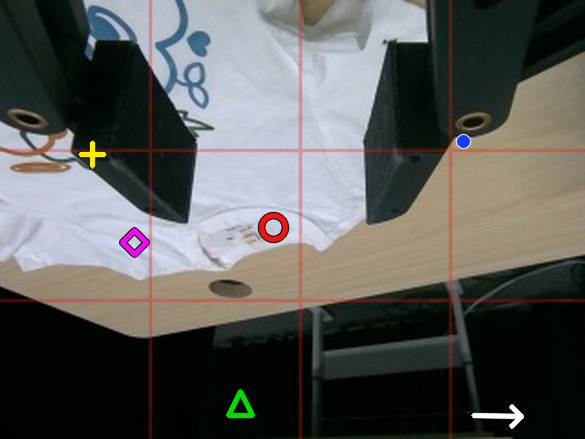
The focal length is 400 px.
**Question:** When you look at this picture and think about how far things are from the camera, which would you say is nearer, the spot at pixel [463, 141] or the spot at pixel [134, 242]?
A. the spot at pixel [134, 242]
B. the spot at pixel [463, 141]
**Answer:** B

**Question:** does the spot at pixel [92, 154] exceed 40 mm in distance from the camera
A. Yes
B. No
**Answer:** A

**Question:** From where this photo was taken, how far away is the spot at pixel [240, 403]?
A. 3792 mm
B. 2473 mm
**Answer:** B

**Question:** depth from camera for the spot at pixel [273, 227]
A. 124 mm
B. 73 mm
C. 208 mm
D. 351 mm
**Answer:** D

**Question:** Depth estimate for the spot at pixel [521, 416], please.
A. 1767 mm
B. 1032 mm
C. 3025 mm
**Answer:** A

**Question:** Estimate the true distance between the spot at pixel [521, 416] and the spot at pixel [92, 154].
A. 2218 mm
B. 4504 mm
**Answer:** A

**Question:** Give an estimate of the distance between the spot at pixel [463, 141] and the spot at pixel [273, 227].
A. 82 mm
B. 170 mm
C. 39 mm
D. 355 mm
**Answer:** B

